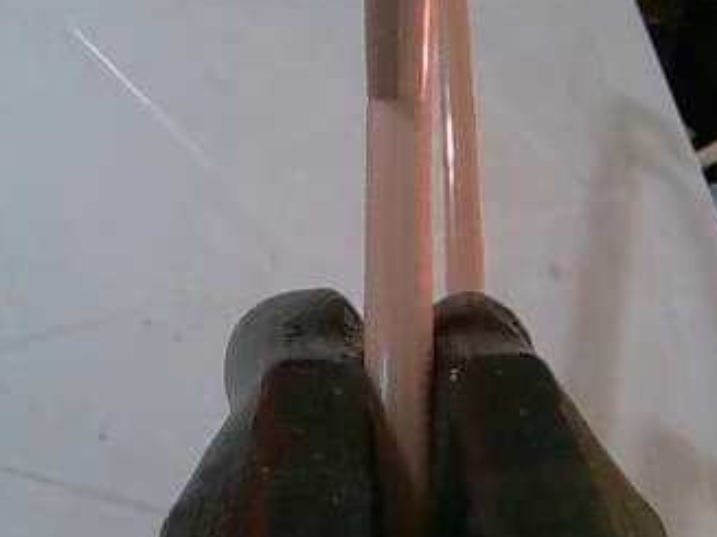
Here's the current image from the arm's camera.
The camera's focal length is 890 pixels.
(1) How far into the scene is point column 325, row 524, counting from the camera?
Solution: Approx. 60mm.
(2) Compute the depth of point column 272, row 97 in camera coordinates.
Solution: Approx. 242mm.
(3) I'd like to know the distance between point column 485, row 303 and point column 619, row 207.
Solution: Approx. 188mm.
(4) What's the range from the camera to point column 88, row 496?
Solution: Approx. 139mm.
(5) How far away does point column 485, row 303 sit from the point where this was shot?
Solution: Approx. 92mm.
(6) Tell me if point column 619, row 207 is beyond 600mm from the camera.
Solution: No.
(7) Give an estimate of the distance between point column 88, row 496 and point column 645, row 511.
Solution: Approx. 98mm.
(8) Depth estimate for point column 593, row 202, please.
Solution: Approx. 264mm.
